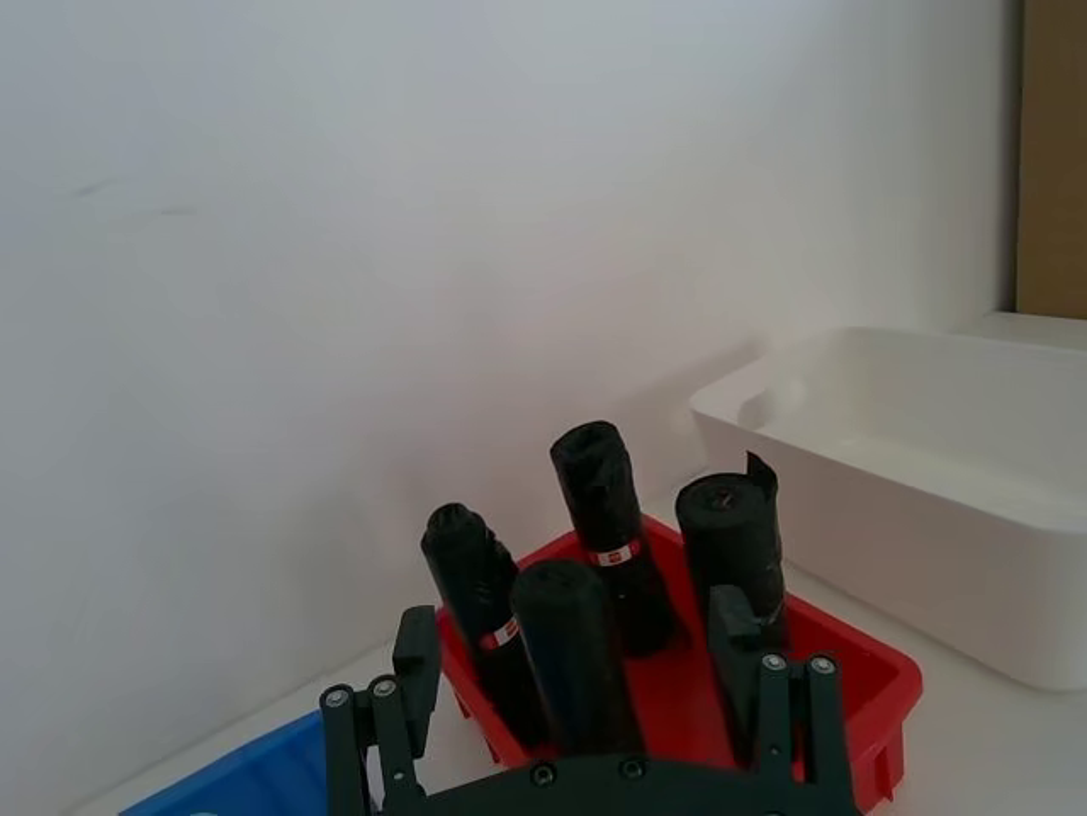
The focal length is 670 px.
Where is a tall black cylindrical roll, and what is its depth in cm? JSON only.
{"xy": [561, 599], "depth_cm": 26.7}
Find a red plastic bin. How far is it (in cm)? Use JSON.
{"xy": [673, 692], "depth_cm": 41.3}
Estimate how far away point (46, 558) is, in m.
0.405
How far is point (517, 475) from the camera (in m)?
0.557
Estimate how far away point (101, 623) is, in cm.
42.8
